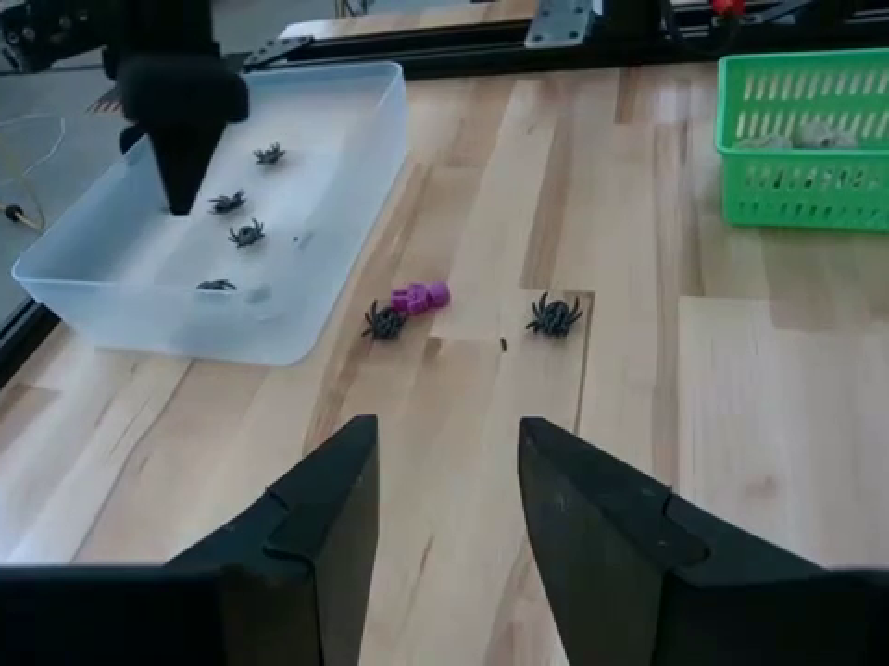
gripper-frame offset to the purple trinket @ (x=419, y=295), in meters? It's 0.003 meters right, 0.041 meters down and 0.243 meters forward.
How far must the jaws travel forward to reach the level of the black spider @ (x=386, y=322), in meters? The black spider @ (x=386, y=322) is 0.236 meters ahead.
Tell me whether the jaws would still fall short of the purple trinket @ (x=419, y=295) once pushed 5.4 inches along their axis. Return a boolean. True
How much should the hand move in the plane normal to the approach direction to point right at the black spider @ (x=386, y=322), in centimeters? Aligning the claw with the black spider @ (x=386, y=322) in the gripper frame takes 1.7 centimeters left and 5.6 centimeters down.
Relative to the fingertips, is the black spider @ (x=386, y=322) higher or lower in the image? The black spider @ (x=386, y=322) is higher in the image.
